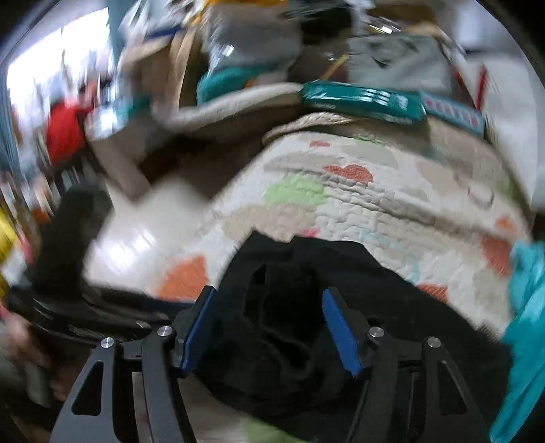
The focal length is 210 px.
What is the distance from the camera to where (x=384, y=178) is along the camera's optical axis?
33.7 centimetres

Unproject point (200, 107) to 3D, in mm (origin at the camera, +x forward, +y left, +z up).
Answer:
(599, 236, 435)

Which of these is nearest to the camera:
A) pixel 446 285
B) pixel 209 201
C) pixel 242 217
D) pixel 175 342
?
pixel 175 342

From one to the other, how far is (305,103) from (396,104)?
0.248 m

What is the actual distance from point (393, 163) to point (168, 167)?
1.182 meters

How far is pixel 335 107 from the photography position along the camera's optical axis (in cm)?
44.8

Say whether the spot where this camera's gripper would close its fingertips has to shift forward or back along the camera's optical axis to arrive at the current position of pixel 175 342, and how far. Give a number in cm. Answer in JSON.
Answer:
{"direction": "back", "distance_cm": 6.0}

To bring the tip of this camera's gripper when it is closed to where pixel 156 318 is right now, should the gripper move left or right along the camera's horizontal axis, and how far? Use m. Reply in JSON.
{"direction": "left", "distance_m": 0.079}

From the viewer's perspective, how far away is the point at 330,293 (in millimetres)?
109

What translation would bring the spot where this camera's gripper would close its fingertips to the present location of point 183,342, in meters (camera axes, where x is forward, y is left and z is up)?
(-0.060, 0.035, -0.005)

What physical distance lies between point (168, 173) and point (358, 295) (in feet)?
4.136

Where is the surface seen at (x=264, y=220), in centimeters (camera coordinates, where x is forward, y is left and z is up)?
(31.0, 0.7, 2.1)

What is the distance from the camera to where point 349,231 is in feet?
0.922

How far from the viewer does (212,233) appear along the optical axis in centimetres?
31.7

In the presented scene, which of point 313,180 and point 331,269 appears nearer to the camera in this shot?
point 331,269

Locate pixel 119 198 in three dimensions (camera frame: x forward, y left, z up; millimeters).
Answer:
(1126, 996, 243)

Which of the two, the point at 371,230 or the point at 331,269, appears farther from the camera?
the point at 371,230

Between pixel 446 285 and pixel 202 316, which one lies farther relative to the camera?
pixel 446 285

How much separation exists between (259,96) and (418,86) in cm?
49.1

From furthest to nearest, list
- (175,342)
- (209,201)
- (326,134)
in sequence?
(209,201), (326,134), (175,342)

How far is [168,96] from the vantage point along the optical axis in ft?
2.130

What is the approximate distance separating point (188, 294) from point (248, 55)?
0.735m

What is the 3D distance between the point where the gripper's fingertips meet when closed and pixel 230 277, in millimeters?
102

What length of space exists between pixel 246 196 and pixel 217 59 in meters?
0.547

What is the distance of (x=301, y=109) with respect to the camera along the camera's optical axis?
1.668 ft

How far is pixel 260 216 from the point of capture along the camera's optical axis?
318 mm

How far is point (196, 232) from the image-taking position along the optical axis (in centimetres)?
34.7
